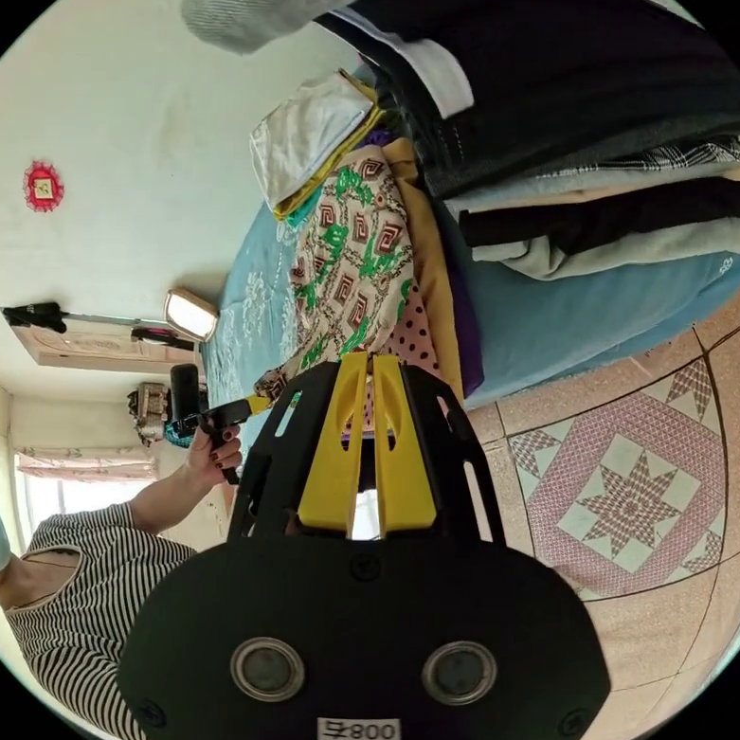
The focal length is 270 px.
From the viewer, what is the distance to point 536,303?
0.247 meters

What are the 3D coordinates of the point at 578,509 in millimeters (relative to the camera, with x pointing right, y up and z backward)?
(654, -439, -612)

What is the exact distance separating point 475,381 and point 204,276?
168.8cm

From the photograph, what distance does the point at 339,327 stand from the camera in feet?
1.285

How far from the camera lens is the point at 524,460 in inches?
30.08

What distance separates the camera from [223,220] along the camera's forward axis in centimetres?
106.8

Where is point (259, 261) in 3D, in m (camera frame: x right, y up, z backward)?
(-0.467, 0.453, -1.007)

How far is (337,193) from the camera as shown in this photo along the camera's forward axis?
0.385 metres

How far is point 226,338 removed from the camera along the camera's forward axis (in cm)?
136.6

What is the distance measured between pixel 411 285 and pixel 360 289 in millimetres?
90

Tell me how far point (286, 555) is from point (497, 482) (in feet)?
3.191

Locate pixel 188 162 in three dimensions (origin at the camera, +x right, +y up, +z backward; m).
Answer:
(-0.750, 0.850, -0.732)

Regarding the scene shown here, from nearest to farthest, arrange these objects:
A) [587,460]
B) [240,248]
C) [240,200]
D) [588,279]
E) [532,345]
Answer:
[588,279]
[532,345]
[587,460]
[240,200]
[240,248]

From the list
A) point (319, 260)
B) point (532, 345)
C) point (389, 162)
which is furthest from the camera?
point (319, 260)

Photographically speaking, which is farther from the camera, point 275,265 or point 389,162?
point 275,265

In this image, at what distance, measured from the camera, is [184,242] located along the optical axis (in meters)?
1.104

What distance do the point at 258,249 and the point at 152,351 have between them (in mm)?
2005

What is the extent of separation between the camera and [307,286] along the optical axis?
1.533ft

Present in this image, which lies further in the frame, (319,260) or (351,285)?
(319,260)

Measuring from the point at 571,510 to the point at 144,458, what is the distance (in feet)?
14.390

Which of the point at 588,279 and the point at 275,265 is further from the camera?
the point at 275,265

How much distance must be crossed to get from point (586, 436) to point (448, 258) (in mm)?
710

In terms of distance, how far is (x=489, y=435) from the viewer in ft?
2.827
